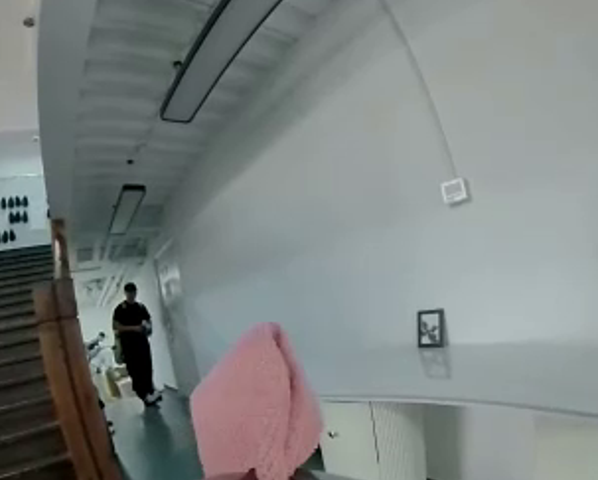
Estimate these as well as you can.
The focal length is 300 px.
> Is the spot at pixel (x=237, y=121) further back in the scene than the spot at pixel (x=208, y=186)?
No
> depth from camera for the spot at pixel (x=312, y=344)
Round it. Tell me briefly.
Roughly 1.7 m from the viewpoint.
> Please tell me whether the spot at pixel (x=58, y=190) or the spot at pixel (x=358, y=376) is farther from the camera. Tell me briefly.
The spot at pixel (x=58, y=190), by depth.
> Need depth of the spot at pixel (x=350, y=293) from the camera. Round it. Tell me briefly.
About 1.5 m from the camera.
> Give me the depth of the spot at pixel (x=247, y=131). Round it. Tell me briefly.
Close to 2.2 m.
